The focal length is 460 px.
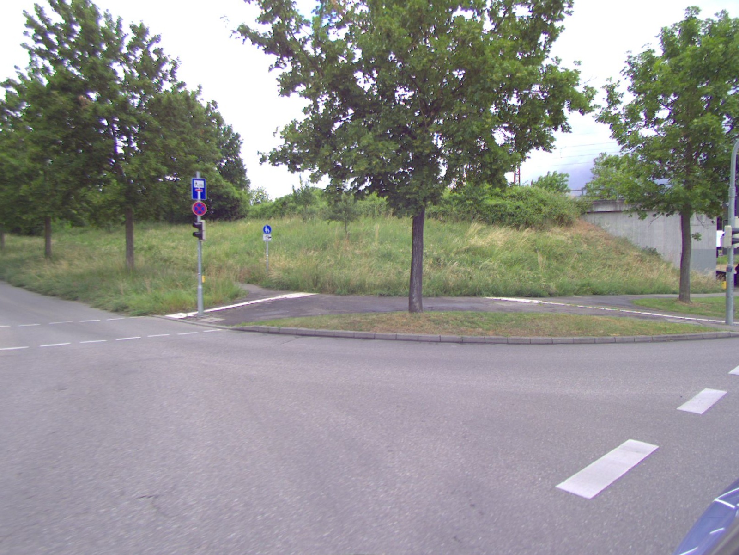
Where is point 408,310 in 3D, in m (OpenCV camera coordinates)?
(1.12, 0.91, 13.17)

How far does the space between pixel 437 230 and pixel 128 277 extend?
17826 mm

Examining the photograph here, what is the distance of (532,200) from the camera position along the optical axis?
3309 centimetres

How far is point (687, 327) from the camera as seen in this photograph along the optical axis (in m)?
11.6

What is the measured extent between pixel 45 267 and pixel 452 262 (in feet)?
66.8

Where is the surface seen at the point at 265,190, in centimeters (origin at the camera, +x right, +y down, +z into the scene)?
(-1751, -1407, 7697)

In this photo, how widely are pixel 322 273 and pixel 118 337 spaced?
9.85 m

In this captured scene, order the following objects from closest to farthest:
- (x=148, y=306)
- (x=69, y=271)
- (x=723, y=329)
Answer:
1. (x=723, y=329)
2. (x=148, y=306)
3. (x=69, y=271)

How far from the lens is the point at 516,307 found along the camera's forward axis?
1541 centimetres

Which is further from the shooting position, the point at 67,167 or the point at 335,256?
the point at 335,256

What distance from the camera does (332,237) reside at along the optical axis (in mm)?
28802

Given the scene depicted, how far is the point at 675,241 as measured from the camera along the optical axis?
33.2 meters

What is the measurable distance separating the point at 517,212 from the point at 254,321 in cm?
2484

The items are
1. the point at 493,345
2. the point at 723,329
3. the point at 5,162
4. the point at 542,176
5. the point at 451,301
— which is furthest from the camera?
the point at 542,176

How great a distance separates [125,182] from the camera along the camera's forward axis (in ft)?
65.3

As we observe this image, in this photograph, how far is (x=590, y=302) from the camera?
17.2 metres

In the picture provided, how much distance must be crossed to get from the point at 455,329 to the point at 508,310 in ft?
13.7

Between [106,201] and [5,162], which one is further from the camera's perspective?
[5,162]

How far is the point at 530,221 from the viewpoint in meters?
32.0

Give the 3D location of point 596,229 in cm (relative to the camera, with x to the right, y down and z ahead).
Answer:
(1576, -324, 3218)

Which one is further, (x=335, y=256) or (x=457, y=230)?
(x=457, y=230)

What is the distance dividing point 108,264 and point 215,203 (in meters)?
24.6

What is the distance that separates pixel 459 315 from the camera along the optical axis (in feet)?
40.9
